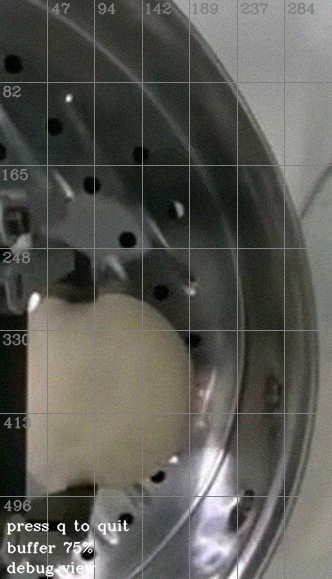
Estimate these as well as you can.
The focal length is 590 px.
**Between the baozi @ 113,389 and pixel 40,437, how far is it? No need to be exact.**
34 millimetres

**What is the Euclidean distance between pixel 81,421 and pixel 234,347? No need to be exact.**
74 millimetres

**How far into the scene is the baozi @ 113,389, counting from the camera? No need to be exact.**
235 millimetres

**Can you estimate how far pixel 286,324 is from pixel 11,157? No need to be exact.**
135 millimetres

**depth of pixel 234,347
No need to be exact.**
258 millimetres

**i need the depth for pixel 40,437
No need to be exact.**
223 millimetres

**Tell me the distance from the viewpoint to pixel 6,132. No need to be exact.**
262 millimetres

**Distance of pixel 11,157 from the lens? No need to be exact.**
261 millimetres

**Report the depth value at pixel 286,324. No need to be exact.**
248 millimetres

